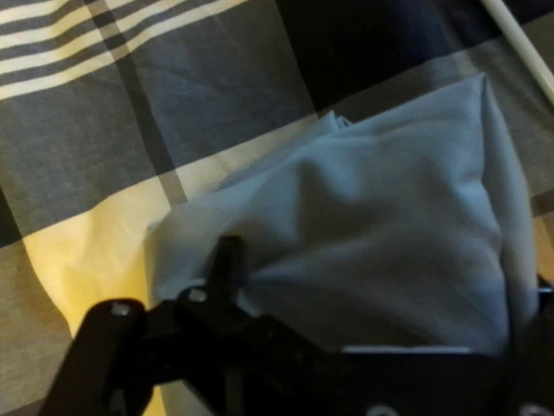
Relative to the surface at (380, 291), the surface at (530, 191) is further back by 5.9 cm.
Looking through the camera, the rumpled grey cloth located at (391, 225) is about 14.9 cm away.
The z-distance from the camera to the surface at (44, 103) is 20.3 cm.
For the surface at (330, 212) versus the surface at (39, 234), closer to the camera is the surface at (330, 212).
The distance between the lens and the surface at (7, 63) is 20.2 cm.
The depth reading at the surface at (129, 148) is 20.5 cm.
